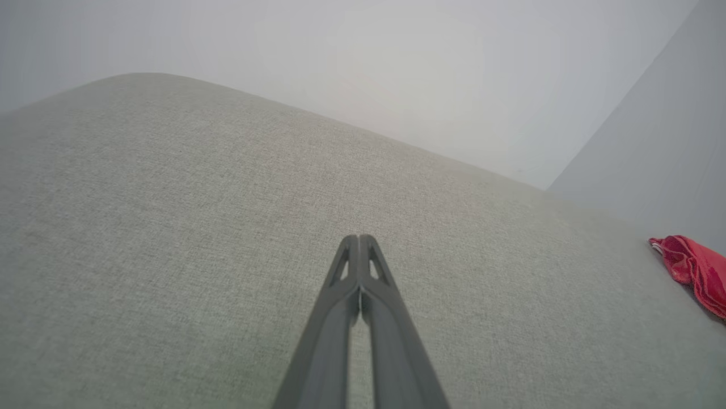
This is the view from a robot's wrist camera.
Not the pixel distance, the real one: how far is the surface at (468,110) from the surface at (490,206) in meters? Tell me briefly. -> Somewhere around 0.367 m.
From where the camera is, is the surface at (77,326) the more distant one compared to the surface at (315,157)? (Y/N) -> N
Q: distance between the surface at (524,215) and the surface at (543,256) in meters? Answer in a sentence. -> I'd say 0.074 m.
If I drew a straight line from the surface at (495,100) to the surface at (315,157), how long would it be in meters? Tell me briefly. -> Just about 0.491 m.
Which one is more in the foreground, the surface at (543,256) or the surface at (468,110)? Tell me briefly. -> The surface at (543,256), I think.
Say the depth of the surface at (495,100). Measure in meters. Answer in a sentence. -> It's about 0.621 m away.
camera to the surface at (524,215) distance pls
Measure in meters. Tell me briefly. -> About 0.355 m from the camera.
